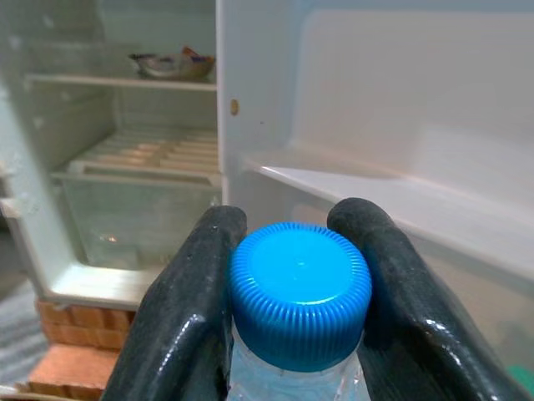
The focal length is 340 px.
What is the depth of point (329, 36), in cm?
30.3
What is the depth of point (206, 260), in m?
0.07
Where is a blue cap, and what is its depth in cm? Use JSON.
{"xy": [301, 280], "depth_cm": 6.6}
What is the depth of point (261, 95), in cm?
32.5
